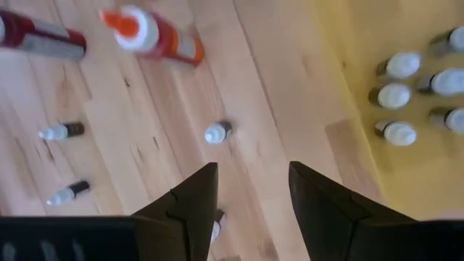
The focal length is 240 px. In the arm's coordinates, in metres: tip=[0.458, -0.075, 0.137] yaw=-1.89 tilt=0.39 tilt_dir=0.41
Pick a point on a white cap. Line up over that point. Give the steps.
White cap: pixel (400, 134)
Spot straight below the gripper: (279, 143)
Error right in the image ≈ 0.095 m
Error up in the image ≈ 0.013 m
Image right, in the arm's axes = (cos(yaw), sin(yaw)) = (cos(-1.89), sin(-1.89)) = (-0.314, -0.949)
Image up, in the arm's axes = (-sin(yaw), cos(yaw)) = (0.949, -0.314)
Move = error right × image right + error up × image up = 0.095 × (-0.314, -0.949) + 0.013 × (0.949, -0.314) = (-0.017, -0.094) m
New position = tip + move = (0.458, -0.075) + (-0.017, -0.094) = (0.441, -0.169) m
Distance to move = √((-0.017)² + (-0.094)²) = 0.096 m
Lined up before moving (within 0.02 m)? 0.096 ≥ 0.02, so no
